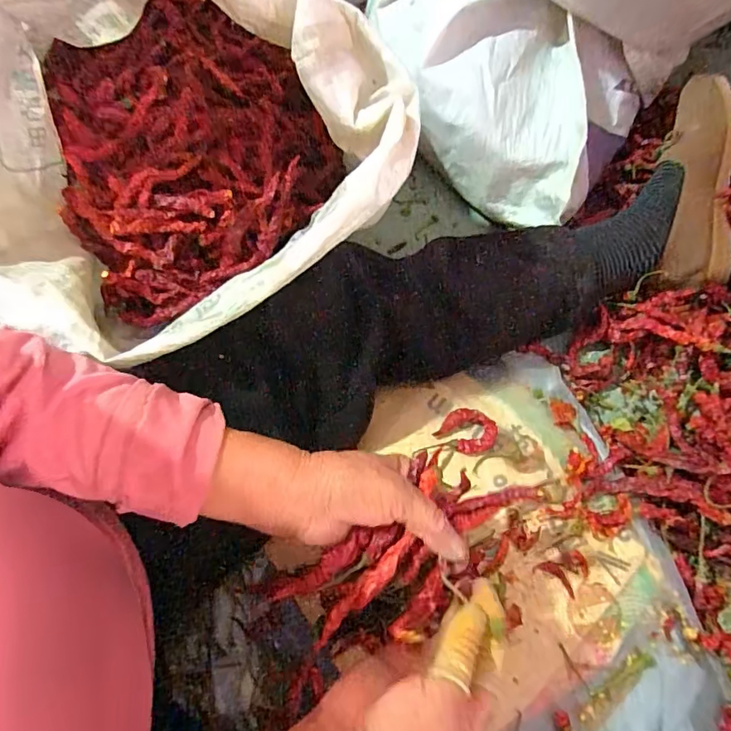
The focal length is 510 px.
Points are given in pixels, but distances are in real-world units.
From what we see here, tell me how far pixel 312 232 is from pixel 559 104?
1.205 feet

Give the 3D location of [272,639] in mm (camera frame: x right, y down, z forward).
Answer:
(-76, 223, 414)

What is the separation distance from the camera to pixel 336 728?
0.883 feet

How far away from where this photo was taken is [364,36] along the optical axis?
374 mm

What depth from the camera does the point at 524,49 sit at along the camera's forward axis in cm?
55.9

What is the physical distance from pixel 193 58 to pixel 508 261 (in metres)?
0.378

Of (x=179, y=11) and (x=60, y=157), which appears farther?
(x=179, y=11)

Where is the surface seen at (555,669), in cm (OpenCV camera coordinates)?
(14.3, 22.8, 38.3)

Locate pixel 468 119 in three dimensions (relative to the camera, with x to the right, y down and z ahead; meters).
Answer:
(0.115, -0.273, 0.566)

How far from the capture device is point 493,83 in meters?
0.564

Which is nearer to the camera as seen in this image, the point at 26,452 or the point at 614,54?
the point at 26,452

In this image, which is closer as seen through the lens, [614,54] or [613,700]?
[613,700]

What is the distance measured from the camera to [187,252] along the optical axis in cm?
47.0

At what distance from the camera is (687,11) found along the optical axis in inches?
20.58

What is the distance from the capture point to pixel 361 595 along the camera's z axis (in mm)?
313

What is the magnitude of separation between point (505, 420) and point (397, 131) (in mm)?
273

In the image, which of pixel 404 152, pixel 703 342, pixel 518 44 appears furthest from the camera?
pixel 518 44

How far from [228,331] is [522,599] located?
31.6 cm

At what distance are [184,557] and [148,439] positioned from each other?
206mm

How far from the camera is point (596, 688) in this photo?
381mm

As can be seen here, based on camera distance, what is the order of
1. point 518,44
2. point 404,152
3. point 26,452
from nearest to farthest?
point 26,452 → point 404,152 → point 518,44

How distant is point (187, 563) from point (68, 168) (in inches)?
15.06

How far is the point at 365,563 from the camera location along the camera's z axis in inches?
12.79
